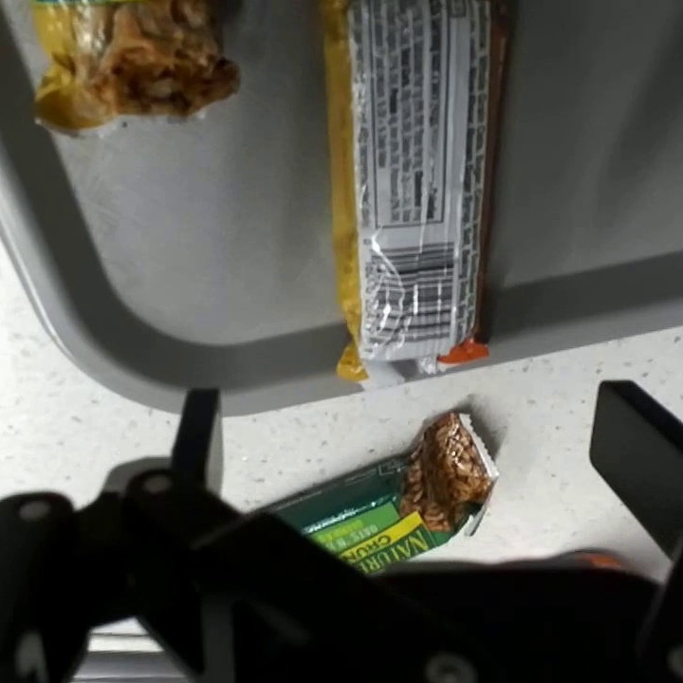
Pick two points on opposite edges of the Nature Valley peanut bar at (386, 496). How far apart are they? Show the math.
Physical size ~ 4.2 cm
Edge pixels: (370, 465), (418, 555)
Apparent size = sqrt((418 - 370)**2 + (555 - 465)**2) = 102 px
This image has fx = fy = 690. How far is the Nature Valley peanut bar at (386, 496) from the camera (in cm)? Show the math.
Distance from the camera = focal length * physical size / apparent size = 690 * 4.2 / 102 = 28.4 cm
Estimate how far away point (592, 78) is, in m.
0.198
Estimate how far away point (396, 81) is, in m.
0.167
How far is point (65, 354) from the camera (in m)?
0.216
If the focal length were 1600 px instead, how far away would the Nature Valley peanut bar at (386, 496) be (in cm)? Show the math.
Distance from the camera = focal length * physical size / apparent size = 1600 * 4.2 / 102 = 65.9 cm
